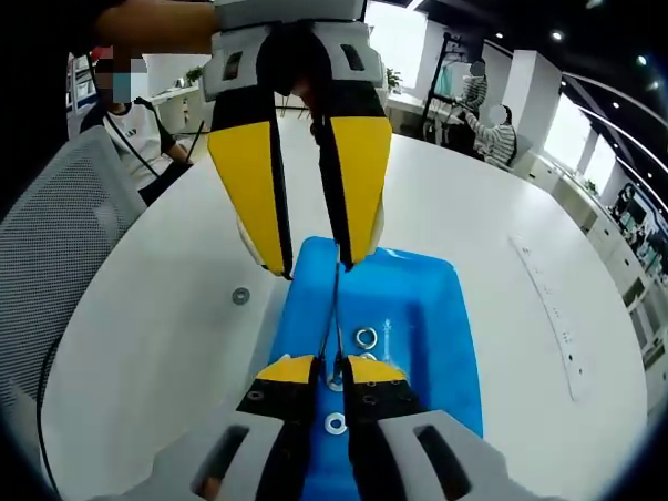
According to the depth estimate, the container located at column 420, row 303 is 197 mm from the camera.
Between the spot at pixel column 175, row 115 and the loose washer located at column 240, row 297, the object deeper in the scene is the spot at pixel column 175, row 115.
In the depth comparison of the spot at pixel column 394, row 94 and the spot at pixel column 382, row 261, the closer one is the spot at pixel column 382, row 261.
